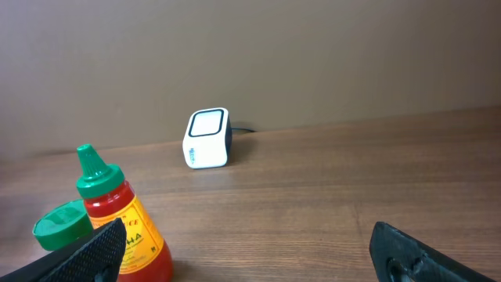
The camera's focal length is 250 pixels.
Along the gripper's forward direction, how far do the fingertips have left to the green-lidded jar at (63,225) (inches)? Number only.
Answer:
6.0
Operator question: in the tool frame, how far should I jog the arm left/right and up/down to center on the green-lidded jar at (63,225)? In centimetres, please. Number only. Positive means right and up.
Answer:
(-21.6, -14.2)
